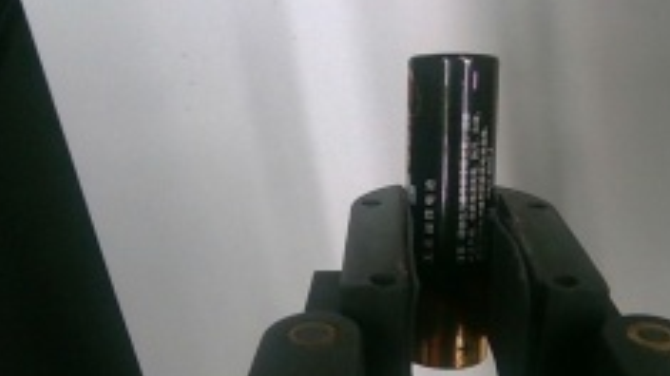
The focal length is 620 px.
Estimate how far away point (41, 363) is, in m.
0.304
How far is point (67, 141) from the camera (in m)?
0.185
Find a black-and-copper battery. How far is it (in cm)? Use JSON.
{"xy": [451, 78], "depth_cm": 9.8}
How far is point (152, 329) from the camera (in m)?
0.199
